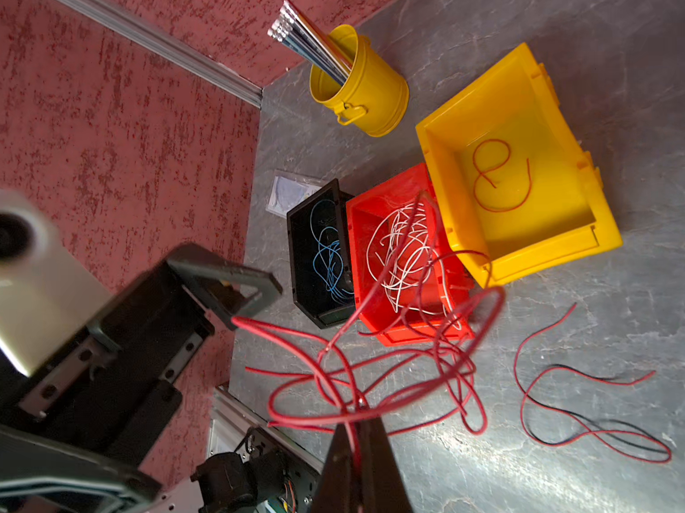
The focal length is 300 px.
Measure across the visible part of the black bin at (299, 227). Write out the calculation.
Actual span ≈ 19.6 cm
Edges: (318, 190), (322, 328)
Span in pixels = √((322 − 318)² + (328 − 190)²) = 138 px
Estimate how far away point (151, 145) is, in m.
0.659
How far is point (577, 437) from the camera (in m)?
0.273
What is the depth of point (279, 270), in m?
0.630
